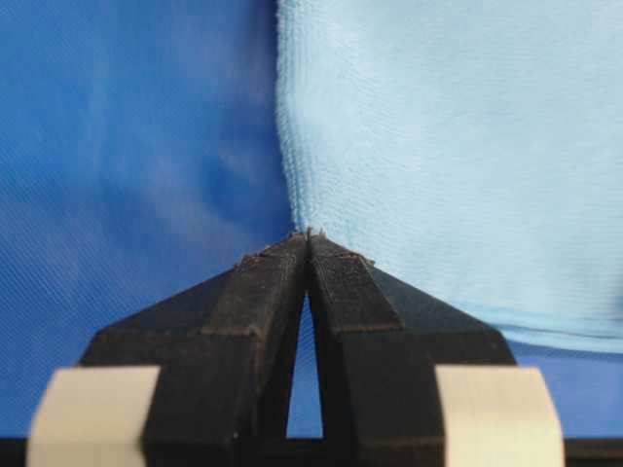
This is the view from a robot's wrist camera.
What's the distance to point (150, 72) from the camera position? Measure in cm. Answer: The camera is 21.4 centimetres from point (150, 72).
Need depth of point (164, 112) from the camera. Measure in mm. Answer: Somewhere near 213 millimetres.
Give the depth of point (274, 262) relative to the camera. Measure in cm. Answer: It's about 11.7 centimetres away.
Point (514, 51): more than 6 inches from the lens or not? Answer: yep
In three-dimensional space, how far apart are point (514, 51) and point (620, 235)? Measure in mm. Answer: 76 millimetres or so.
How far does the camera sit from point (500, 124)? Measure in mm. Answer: 219 millimetres, roughly.
